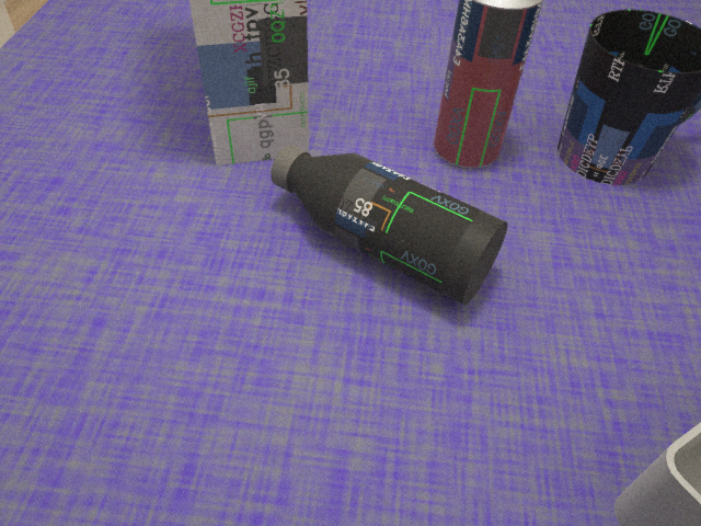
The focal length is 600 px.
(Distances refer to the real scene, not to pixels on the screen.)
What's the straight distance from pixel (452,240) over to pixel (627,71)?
17.4 centimeters
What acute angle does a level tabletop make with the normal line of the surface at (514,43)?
0 degrees
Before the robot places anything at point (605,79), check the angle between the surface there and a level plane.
86 degrees
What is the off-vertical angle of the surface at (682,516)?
0 degrees
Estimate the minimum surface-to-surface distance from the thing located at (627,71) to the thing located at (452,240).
12.6 centimeters
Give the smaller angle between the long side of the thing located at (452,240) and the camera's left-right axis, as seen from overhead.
34 degrees
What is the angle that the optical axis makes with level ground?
48 degrees
